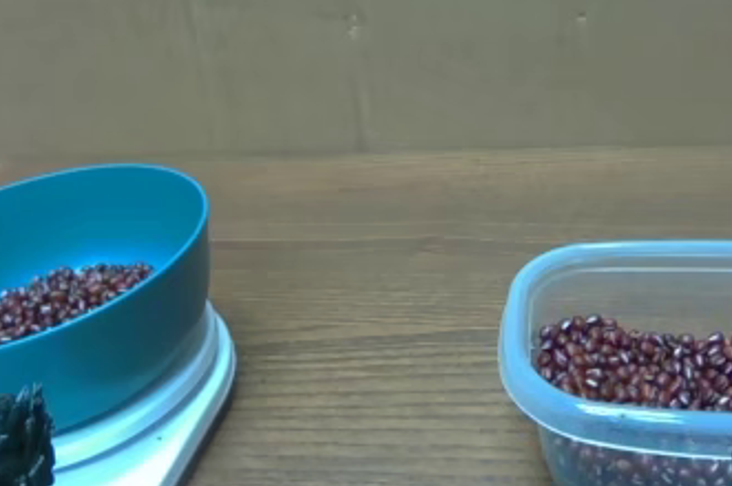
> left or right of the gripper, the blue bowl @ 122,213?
left
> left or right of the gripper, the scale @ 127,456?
left
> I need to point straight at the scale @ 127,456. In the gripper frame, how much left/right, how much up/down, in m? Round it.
left 0.12 m; down 0.17 m
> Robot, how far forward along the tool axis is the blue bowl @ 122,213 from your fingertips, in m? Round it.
about 0.29 m
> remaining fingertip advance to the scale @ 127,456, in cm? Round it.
about 16 cm
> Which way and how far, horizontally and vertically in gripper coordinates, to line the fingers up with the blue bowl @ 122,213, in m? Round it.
left 0.16 m; down 0.12 m
